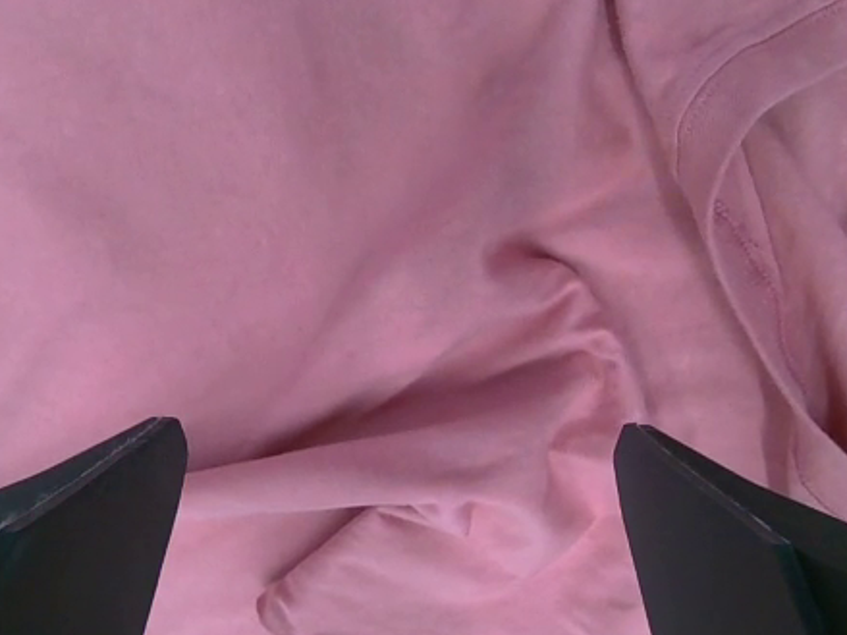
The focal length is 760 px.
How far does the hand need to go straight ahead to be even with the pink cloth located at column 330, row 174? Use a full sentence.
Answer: Depth-wise, along the approach, the pink cloth located at column 330, row 174 lies in front of the fingers by 12.5 cm.
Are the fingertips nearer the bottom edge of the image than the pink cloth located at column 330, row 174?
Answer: Yes.
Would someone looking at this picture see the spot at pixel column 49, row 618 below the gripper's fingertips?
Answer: Yes.
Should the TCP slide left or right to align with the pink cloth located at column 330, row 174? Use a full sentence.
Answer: To reach the pink cloth located at column 330, row 174, the hand has to go left.
